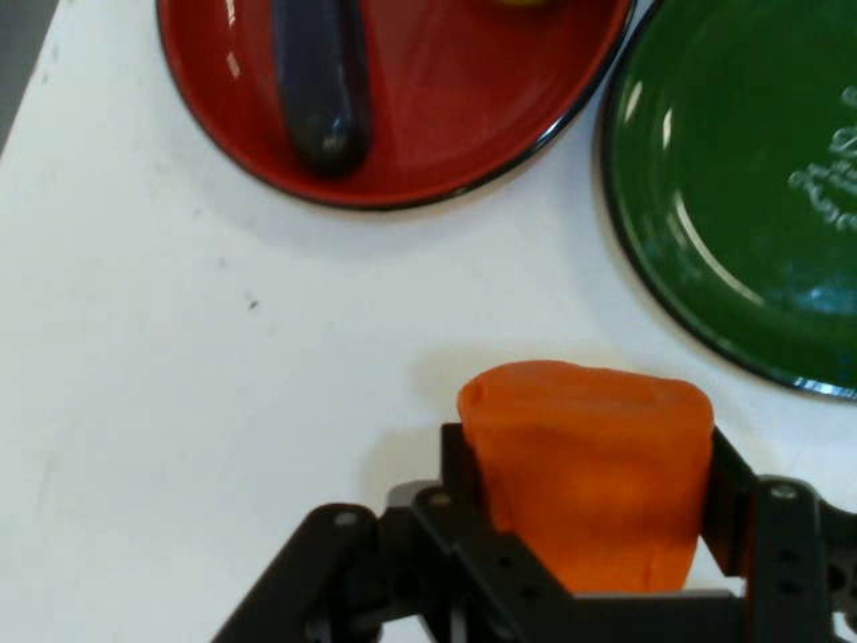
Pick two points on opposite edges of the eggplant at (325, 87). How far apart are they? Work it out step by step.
Actual span ≈ 4.7 cm
Edge pixels: (278, 92), (368, 84)
Span in the image = √((368 − 278)² + (92 − 84)²) = 90 px
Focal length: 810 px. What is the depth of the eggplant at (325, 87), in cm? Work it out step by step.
Depth = focal length × actual span ÷ span in the image = 810 × 4.7 ÷ 90 = 42.3 cm
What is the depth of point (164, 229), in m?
0.458
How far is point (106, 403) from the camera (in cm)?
45.9
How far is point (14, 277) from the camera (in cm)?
48.0
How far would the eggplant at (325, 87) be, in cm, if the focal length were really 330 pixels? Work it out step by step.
Depth = focal length × actual span ÷ span in the image = 330 × 4.7 ÷ 90 = 17.2 cm
